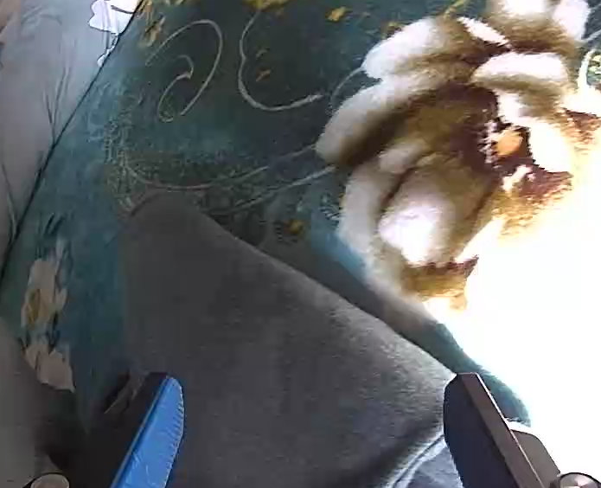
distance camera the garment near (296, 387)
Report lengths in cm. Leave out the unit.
17.9
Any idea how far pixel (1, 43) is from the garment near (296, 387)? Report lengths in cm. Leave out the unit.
57.6
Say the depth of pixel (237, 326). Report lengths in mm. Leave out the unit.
199
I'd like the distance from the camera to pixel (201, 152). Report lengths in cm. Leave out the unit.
31.1
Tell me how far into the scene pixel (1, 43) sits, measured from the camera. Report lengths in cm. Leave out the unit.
53.0
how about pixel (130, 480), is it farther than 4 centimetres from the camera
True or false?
True.
